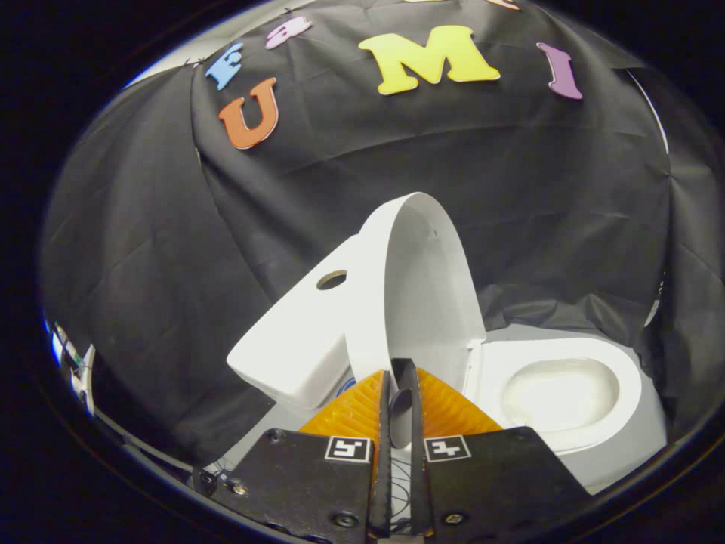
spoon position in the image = no spoon in this image
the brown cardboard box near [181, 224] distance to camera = brown cardboard box not found
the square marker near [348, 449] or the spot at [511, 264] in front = the square marker near [348, 449]
